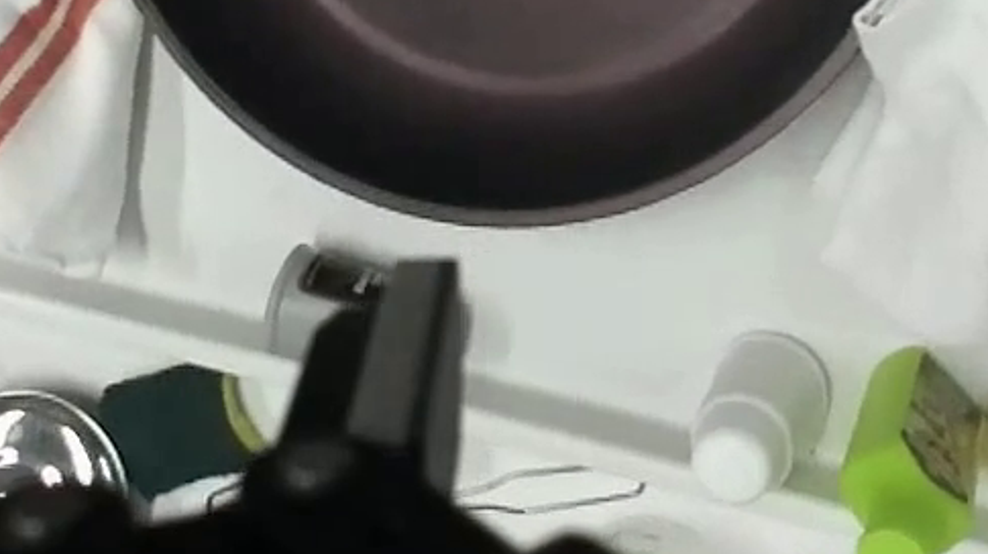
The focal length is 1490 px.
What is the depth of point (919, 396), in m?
0.526
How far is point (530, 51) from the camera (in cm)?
57.4
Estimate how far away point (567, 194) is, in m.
0.533
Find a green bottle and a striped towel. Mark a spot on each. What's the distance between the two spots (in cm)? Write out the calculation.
Green bottle: at (907, 473), depth ≈ 48.7 cm
Striped towel: at (1, 21), depth ≈ 58.3 cm
Gap across the image ≈ 36.7 cm
Depth gap = 58.3 - 48.7 = 9.6 cm
Distance = √(gap across the image² + depth gap²) = √(36.7² + 9.6²) = 37.9 cm
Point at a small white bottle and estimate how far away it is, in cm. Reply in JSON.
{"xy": [762, 418], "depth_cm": 52.4}
